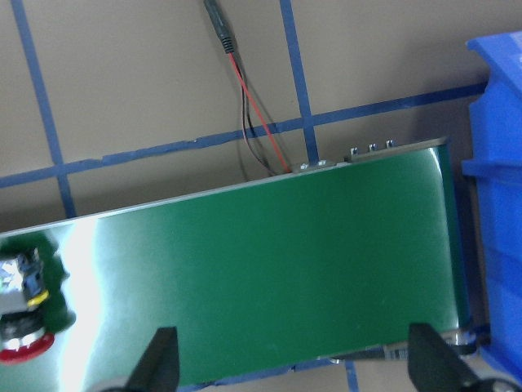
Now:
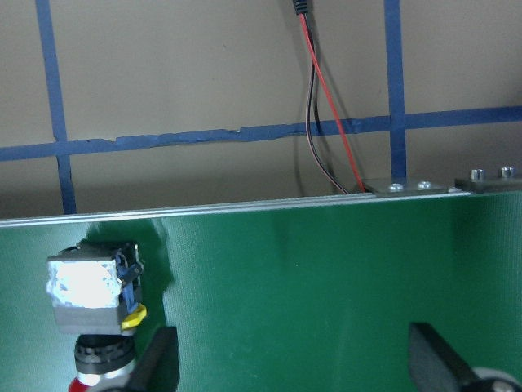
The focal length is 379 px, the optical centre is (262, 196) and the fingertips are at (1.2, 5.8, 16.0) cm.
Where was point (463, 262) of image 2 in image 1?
[351, 210]
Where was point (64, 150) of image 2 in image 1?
[62, 171]
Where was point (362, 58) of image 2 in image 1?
[276, 80]
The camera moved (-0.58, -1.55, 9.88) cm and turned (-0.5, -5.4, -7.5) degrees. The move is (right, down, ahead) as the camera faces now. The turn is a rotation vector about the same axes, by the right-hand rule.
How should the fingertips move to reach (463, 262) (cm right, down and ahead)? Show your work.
Same point in image 1: (351, 210)
Lens distortion: small
With the camera's turn undone = (351, 210) rotated by (0.5, 5.4, 7.5) degrees = (387, 221)
Parallax in x = 387 - 463 = -76 px
Pixels from centre = 387 - 262 = 125 px
Depth = (focal length · move right - pixels from centre · move ahead) / parallax = (379 · (-0.58) - 125 · 9.88) / (-76) = (-219.82 - 1235) / (-76) = -1454.82 / (-76) = 19.1 cm
Right of the camera = (x - centre x) · depth / focal length = (463 - 262) · 19.1 / 379 = 10.1 cm
Down from the camera = (y - centre y) · depth / focal length = (262 - 196) · 19.1 / 379 = 3.3 cm
Offset = (right, down, depth) - fingertips = (10.1, 3.3, 19.1) - (1.2, 5.8, 16.0) = (8.9, -2.5, 3.1) cm
If I closed now, would that point be between the fingertips? no
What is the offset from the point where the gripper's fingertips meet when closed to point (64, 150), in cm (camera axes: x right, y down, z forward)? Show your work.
Same point in image 1: (62, 171)
Lens distortion: small
With the camera's turn undone = (62, 171) rotated by (0.5, 5.4, 7.5) degrees = (110, 146)
Parallax in x = 110 - 64 = 46 px
Pixels from centre = 110 - 262 = -152 px
Depth = (focal length · move right - pixels from centre · move ahead) / parallax = (379 · (-0.58) - (-152) · 9.88) / 46 = (-219.82 - (-1501.76)) / 46 = 1281.94 / 46 = 27.9 cm
Right of the camera = (x - centre x) · depth / focal length = (64 - 262) · 27.9 / 379 = -14.6 cm
Down from the camera = (y - centre y) · depth / focal length = (150 - 196) · 27.9 / 379 = -3.4 cm
Offset = (right, down, depth) - fingertips = (-14.6, -3.4, 27.9) - (1.2, 5.8, 16.0) = (-15.8, -9.2, 11.9) cm
If I closed now, would that point be between the fingertips? no
